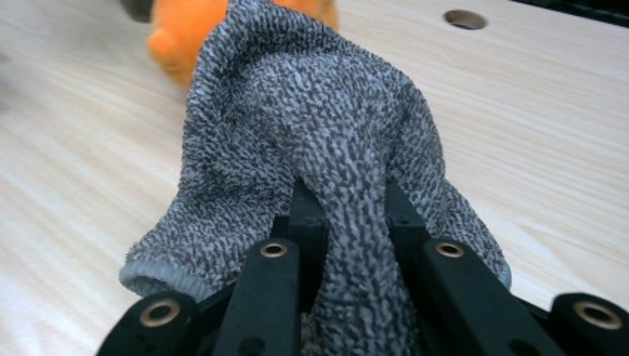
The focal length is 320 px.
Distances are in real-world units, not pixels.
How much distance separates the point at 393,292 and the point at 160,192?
18.6cm

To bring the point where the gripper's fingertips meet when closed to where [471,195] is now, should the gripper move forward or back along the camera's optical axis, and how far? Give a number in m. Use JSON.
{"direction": "forward", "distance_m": 0.103}

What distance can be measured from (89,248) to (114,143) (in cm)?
8.7

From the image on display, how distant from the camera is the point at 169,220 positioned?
12.0cm

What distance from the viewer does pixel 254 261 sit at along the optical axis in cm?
6.8

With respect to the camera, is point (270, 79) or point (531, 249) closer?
point (270, 79)

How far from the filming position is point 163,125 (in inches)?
9.97

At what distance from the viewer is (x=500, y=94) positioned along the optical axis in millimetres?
284

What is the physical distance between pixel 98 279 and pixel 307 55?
0.539 feet

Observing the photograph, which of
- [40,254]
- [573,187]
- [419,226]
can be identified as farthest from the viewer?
[573,187]

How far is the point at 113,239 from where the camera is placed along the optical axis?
192 millimetres

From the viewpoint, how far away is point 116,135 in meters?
0.246

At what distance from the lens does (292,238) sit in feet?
0.257

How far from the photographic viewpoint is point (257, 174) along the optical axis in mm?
112

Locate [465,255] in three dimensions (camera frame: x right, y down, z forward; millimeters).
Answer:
(33, 17, 69)

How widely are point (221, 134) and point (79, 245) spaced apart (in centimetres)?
13.8

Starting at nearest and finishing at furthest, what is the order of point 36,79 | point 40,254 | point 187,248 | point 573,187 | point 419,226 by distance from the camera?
point 419,226 → point 187,248 → point 40,254 → point 573,187 → point 36,79

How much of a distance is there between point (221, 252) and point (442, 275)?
0.222 feet

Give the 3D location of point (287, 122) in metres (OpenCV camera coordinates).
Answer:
(-0.008, -0.017, 0.097)

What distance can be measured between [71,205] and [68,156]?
48mm

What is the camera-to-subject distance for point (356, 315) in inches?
2.85

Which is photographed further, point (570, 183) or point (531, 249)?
point (570, 183)

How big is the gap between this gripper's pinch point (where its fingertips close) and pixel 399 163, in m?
0.030

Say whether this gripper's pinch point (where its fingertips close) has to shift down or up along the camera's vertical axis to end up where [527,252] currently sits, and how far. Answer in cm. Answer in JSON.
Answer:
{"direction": "down", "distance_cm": 3.6}

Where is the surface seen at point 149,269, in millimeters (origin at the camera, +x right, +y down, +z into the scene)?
(-53, 29, 103)

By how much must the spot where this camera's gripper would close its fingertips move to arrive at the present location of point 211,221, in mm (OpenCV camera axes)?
(-45, 7, 1)

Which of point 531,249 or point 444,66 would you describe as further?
point 444,66
